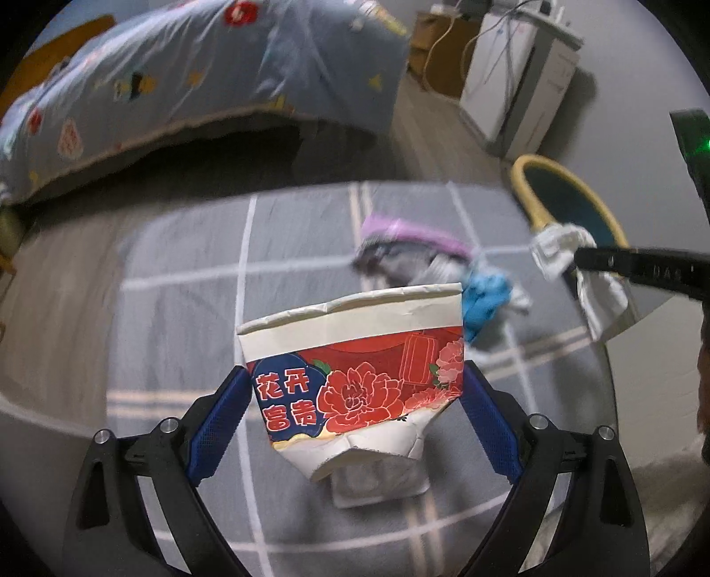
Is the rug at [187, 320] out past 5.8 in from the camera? Yes.
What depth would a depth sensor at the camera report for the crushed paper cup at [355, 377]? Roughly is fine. 4 in.
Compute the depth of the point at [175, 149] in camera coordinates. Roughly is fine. 28 in.
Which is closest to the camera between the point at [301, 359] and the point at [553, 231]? The point at [301, 359].
